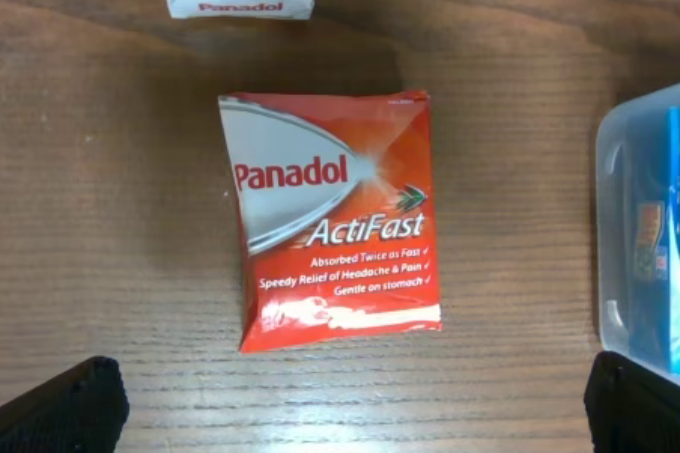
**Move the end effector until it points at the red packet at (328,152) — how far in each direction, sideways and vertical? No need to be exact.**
Left by 0 centimeters / up by 2 centimeters

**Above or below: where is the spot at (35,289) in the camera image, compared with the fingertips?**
Above

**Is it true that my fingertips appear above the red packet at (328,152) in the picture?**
No

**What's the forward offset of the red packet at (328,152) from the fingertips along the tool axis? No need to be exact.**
8 centimeters

